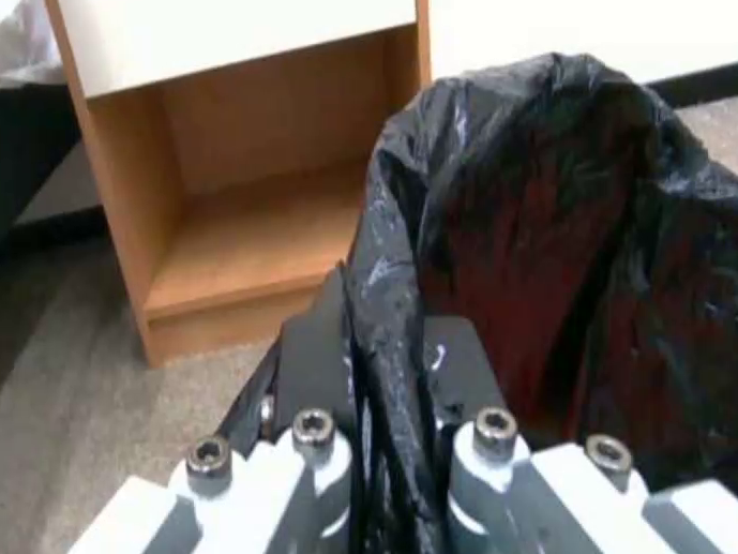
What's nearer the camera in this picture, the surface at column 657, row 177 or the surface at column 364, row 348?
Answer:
The surface at column 364, row 348
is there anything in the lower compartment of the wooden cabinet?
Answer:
no, the compartment looks empty.
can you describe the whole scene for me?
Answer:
a robot gripper with white and dark grey fingers is pinching the edge of a crinkled black plastic bag. behind it there's a wooden cabinet with a white front panel above an empty compartment. the floor is a greyish, carpet-like surface.
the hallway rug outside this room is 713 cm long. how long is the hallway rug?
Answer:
the hallway rug is 713 cm long.
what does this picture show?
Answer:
it shows a gripper holding the rim of a black plastic bag near a light wooden cabinet.
